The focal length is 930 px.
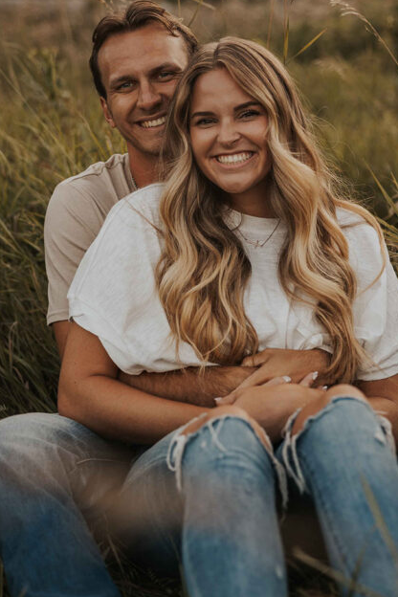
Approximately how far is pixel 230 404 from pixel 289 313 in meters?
0.30

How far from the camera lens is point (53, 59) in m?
3.48

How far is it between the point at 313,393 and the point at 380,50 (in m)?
5.09

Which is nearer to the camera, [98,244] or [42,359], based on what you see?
[98,244]

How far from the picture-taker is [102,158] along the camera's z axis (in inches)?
131

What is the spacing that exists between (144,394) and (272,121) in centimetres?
74

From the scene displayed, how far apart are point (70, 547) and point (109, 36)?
1.55 meters

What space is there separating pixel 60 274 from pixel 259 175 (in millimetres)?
615

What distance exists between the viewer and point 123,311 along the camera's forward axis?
2.23 meters

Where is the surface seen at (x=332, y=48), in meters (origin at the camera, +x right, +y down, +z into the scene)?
(1.02, -1.91, 7.03)

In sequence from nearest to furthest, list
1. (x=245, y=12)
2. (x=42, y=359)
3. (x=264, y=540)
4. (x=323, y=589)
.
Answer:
(x=264, y=540)
(x=323, y=589)
(x=42, y=359)
(x=245, y=12)

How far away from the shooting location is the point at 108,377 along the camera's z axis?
2251mm

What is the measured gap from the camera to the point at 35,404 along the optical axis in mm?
2836

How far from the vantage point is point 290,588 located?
2.14m

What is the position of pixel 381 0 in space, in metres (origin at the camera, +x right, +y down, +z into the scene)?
(1.45, -2.37, 7.28)

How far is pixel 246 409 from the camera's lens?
6.55ft

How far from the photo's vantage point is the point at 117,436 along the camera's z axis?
2239mm

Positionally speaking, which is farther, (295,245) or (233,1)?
(233,1)

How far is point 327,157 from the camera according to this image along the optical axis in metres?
3.03

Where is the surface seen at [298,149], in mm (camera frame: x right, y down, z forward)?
(260, -387, 2409)

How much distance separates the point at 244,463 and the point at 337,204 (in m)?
0.90

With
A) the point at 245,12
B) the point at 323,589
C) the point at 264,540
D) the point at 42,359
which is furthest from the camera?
the point at 245,12
